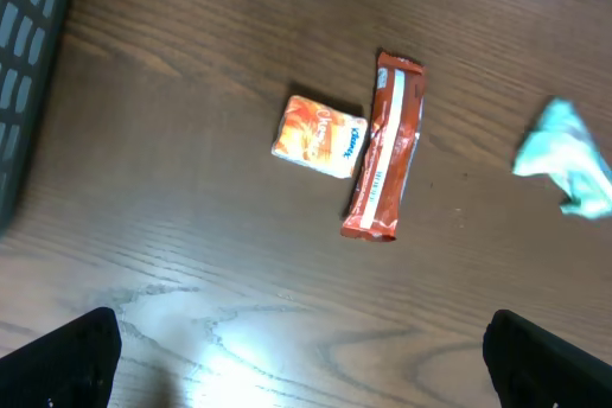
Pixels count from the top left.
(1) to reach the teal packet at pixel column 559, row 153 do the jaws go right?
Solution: yes
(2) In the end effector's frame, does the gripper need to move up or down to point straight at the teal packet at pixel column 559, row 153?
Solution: down
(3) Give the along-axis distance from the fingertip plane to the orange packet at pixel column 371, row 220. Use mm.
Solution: 233 millimetres
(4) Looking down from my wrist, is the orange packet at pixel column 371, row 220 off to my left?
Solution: no
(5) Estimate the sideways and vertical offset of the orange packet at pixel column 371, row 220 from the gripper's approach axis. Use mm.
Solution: right: 65 millimetres; down: 101 millimetres
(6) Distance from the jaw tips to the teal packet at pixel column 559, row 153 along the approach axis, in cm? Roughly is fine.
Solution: 30 centimetres
